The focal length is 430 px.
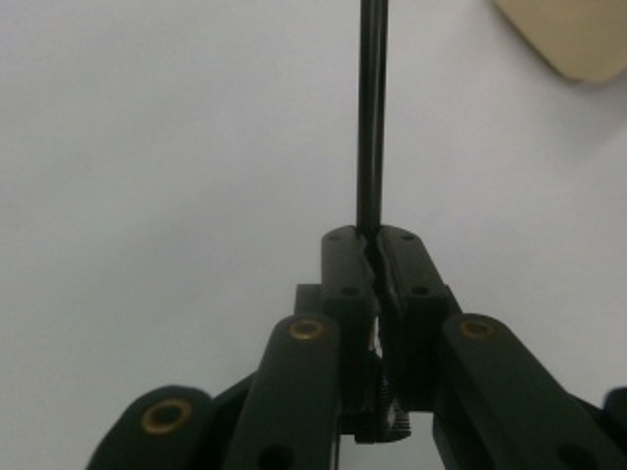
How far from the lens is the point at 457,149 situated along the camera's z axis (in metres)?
0.189

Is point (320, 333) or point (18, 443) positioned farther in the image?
point (18, 443)

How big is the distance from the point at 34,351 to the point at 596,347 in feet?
0.709

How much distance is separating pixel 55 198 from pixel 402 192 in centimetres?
13.8

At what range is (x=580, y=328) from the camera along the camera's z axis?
0.172 metres

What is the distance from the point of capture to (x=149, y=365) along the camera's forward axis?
0.154m

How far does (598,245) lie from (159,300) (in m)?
0.186

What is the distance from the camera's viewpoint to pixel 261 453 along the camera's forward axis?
0.161 feet

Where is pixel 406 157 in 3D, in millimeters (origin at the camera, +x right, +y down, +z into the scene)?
(41, -34, 186)

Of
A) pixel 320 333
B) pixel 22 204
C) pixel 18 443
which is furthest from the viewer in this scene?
pixel 22 204

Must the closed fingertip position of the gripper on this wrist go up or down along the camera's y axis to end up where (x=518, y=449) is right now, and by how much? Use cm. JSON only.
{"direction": "down", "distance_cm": 1.7}

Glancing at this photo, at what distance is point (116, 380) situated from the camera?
0.151m

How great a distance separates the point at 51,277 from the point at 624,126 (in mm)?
262

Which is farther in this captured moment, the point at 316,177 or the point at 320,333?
the point at 316,177

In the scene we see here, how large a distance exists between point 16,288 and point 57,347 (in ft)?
0.088

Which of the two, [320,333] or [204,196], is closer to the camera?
[320,333]

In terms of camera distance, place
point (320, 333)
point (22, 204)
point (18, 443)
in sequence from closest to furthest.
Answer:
point (320, 333) → point (18, 443) → point (22, 204)

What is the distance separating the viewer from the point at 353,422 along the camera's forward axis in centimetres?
9.0

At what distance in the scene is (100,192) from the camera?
0.169 meters

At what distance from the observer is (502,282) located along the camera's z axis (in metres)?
0.175

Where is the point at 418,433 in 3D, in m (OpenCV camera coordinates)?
(0.039, 0.073, 0.154)

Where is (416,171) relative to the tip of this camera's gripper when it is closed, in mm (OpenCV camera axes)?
(32, -35, 72)

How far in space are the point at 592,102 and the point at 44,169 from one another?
249 mm

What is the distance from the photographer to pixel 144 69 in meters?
0.185

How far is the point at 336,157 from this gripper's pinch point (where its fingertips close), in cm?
8.1

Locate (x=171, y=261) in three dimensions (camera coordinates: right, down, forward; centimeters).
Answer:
(-5.4, 1.0, 16.4)

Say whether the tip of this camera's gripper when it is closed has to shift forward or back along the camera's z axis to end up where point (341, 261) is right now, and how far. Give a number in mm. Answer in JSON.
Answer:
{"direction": "back", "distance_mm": 22}
